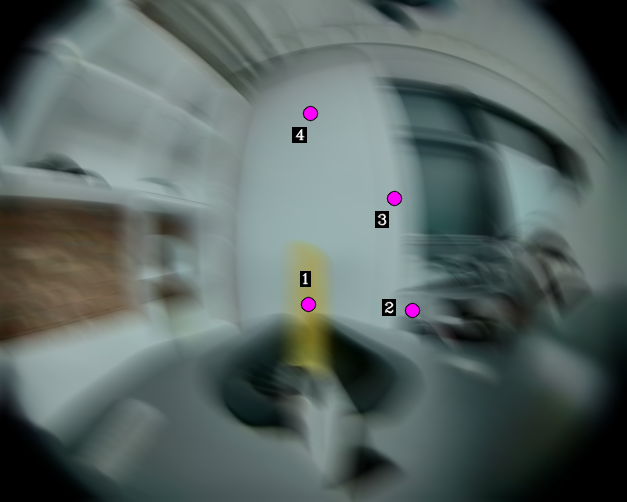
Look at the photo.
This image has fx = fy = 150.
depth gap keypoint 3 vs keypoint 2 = 19.9 inches
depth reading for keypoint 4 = 29.5 inches
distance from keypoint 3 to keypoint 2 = 26.3 inches
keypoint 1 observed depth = 4.5 inches
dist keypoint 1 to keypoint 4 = 44.2 inches
